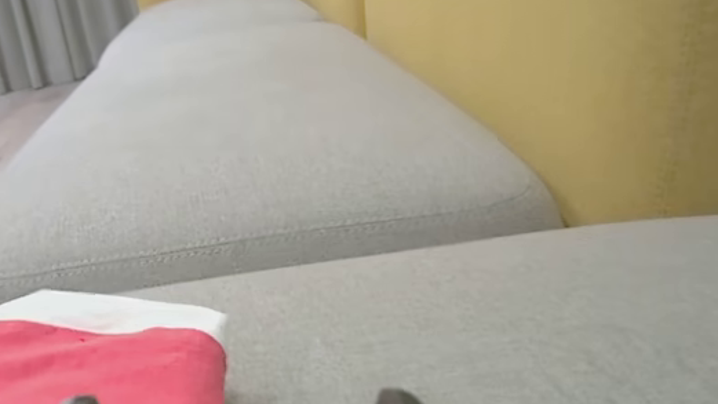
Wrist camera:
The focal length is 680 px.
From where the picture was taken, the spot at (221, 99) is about 0.813 m away.
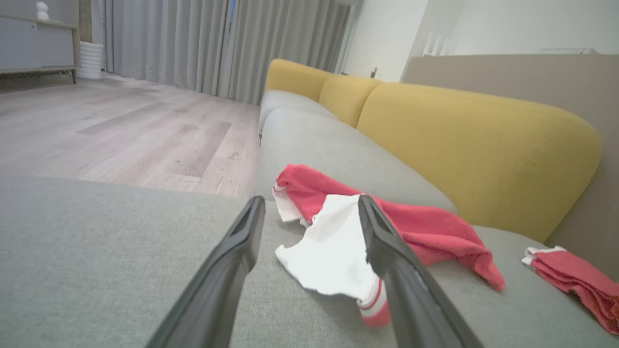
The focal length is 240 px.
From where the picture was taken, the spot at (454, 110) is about 0.846 m away.
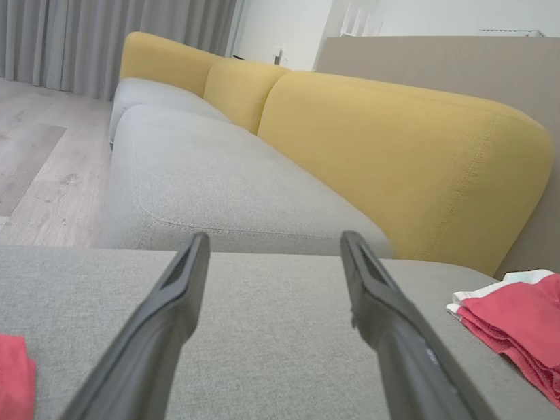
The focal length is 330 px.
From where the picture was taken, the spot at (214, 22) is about 3.158 m away.
